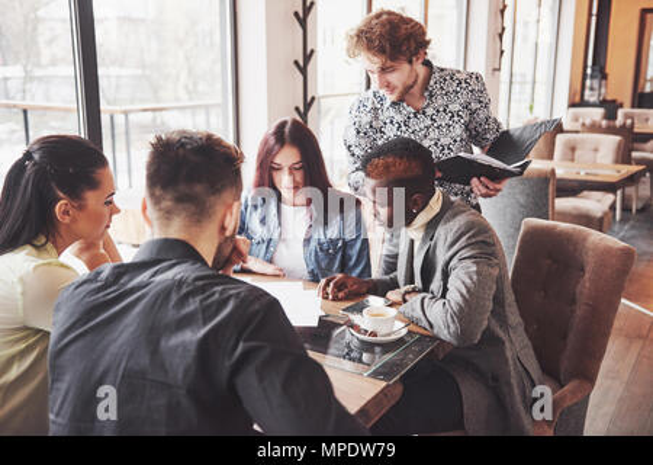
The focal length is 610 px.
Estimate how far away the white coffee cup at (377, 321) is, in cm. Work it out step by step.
Edges: (362, 318), (396, 318)
Actual size ≈ 7.8 cm
Size in pixels = 396 - 362 = 34 px
Depth = focal length * actual size / size in pixels = 610 * 7.8 / 34 = 139.9 cm
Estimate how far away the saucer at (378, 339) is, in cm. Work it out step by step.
Edges: (347, 329), (408, 326)
Actual size ≈ 13.9 cm
Size in pixels = sqrt((408 - 347)^2 + (329 - 326)^2) = 61 px
Depth = focal length * actual size / size in pixels = 610 * 13.9 / 61 = 139.0 cm
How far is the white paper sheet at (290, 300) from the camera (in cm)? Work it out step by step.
Edges: (237, 277), (316, 326)
Actual size ≈ 25.4 cm
Size in pixels = sqrt((316 - 237)^2 + (326 - 277)^2) = 93 px
Depth = focal length * actual size / size in pixels = 610 * 25.4 / 93 = 166.6 cm
